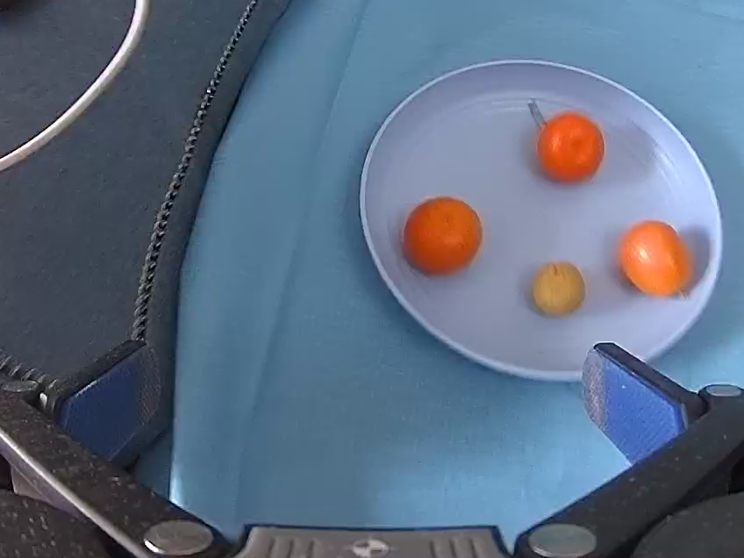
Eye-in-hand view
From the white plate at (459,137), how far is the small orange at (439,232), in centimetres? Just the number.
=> 7.8
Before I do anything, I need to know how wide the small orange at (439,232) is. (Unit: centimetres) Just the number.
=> 3.8
